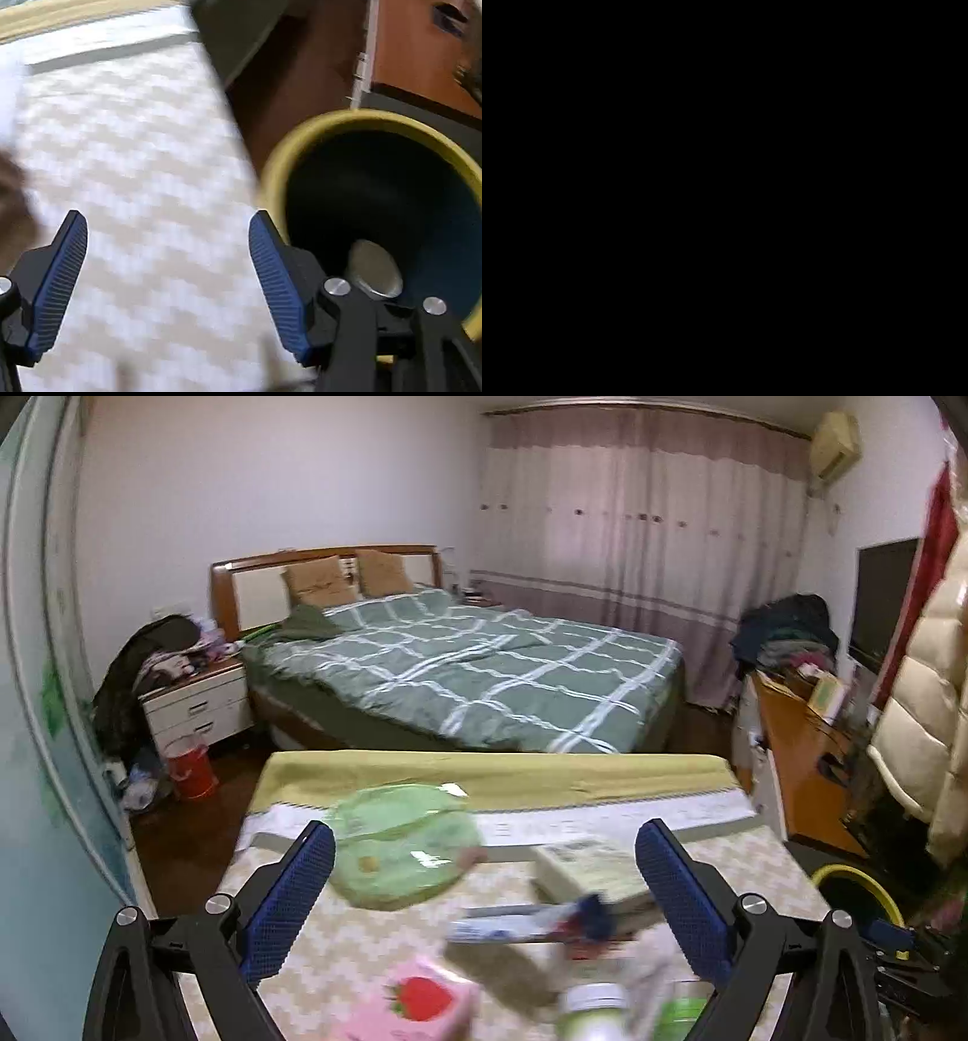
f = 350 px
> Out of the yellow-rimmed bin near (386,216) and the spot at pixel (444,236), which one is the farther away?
the yellow-rimmed bin near (386,216)
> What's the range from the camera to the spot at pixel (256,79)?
1.553 m
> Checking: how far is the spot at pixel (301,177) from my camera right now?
0.318 m
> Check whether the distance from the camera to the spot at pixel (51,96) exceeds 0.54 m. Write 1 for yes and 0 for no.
0
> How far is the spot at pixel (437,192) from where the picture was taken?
0.326 m
